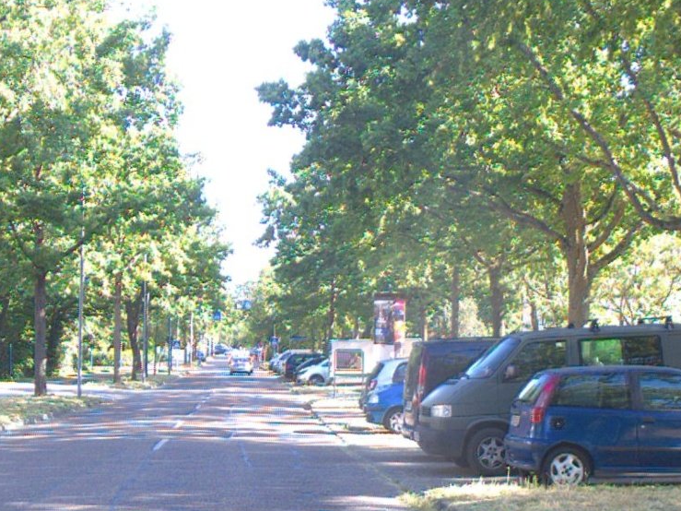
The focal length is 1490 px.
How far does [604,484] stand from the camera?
56.0 ft

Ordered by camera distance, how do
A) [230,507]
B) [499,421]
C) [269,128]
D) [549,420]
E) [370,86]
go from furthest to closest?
1. [370,86]
2. [269,128]
3. [499,421]
4. [549,420]
5. [230,507]

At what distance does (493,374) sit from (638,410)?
125 inches

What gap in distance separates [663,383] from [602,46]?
4901 millimetres

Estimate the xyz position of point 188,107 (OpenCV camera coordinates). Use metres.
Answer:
(-5.27, -4.86, 51.53)

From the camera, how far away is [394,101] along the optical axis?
44.8 metres

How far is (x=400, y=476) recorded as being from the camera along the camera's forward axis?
20.1 metres

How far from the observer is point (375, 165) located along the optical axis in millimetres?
45048

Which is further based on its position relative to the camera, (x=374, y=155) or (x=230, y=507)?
(x=374, y=155)

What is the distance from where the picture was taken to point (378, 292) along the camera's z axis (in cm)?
7676

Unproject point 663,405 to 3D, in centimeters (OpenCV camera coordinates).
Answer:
(375, 167, 1760)

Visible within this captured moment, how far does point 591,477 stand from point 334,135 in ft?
86.5

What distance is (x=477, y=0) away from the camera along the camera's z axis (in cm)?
1263

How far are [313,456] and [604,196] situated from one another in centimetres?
2058

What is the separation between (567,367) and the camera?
59.8ft

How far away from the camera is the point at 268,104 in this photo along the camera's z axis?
4081 cm

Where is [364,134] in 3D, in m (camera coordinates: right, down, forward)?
(0.63, -3.11, 40.76)

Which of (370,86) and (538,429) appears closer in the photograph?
(538,429)

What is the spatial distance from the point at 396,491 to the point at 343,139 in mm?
23984

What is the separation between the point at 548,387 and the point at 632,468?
1299mm

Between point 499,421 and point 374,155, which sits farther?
point 374,155

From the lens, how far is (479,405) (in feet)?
66.4

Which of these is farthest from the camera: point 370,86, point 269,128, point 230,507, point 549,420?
point 370,86
